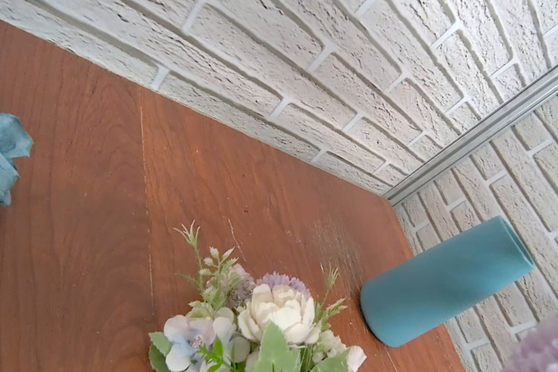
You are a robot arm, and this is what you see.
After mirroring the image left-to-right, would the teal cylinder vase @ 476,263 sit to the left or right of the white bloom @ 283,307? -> left
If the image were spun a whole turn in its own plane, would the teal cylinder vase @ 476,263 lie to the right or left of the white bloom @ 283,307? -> right
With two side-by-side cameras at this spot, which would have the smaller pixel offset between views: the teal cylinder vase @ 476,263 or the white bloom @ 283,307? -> the teal cylinder vase
